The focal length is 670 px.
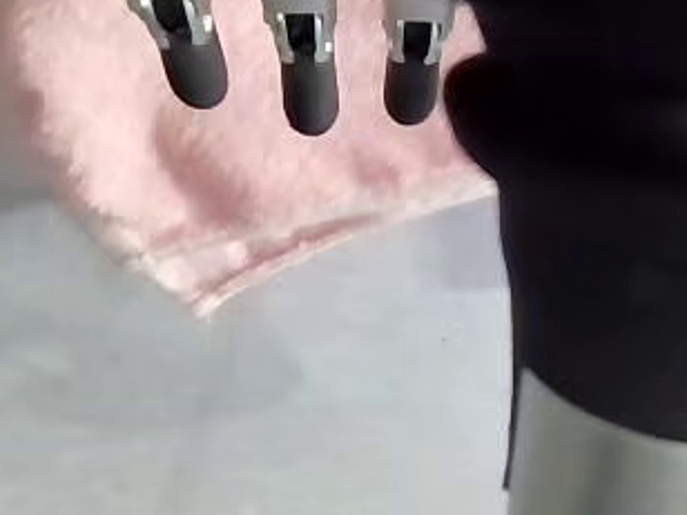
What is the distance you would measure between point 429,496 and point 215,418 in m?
0.186

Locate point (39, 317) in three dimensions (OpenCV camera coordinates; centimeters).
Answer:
(-19.3, 3.8, 45.0)

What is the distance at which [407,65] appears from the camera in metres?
0.189

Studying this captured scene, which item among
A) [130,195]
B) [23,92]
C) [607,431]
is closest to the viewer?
[607,431]

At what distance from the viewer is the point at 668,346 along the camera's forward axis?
45 millimetres

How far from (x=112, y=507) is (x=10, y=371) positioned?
0.641 feet

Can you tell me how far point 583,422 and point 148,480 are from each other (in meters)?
0.577

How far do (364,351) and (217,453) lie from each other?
0.593 feet

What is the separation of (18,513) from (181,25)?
2.022 feet

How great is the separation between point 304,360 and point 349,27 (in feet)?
0.866

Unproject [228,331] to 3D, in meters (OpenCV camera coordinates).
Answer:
(-0.071, 0.046, 0.437)

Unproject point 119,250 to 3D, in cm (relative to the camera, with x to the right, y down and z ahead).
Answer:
(-9.4, -0.3, 29.2)

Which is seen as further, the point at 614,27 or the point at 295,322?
the point at 295,322

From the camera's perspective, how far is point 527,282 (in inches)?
2.27

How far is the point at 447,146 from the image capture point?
0.262 meters

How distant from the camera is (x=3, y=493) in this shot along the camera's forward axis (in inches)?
24.81

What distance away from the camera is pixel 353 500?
57.2 centimetres

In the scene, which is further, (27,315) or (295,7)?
(27,315)

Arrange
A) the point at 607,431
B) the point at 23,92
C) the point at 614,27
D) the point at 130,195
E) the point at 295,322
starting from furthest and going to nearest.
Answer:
the point at 295,322
the point at 130,195
the point at 23,92
the point at 607,431
the point at 614,27

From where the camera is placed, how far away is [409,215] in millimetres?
290

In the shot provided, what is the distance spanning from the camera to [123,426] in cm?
53.0

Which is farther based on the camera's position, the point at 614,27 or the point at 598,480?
the point at 598,480

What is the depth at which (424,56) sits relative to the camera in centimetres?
18.5
